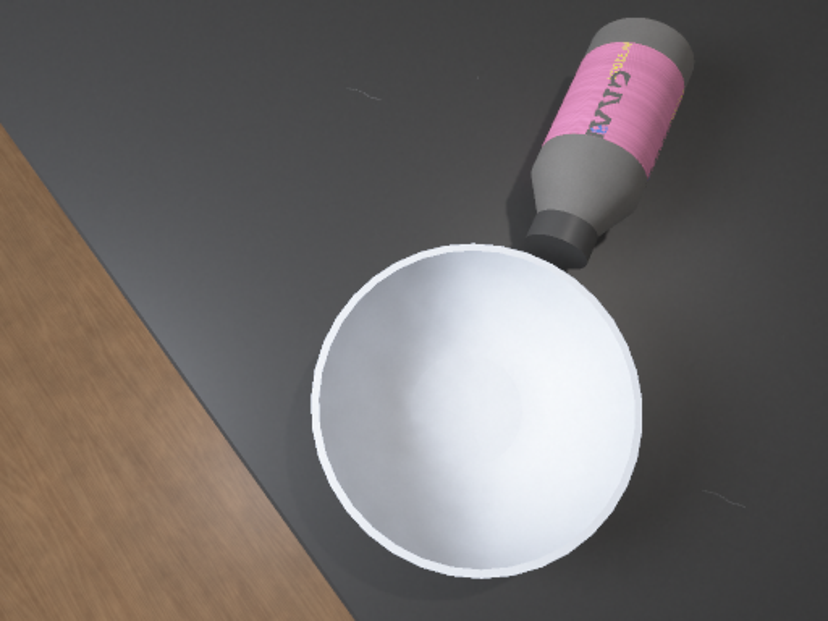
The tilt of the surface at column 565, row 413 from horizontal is 44°.
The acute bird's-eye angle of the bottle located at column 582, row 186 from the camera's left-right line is 65°.
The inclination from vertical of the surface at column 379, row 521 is 20°.
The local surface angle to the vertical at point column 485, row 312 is 45°.
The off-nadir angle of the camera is 15°.
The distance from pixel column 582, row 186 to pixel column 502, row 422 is 0.11 m.
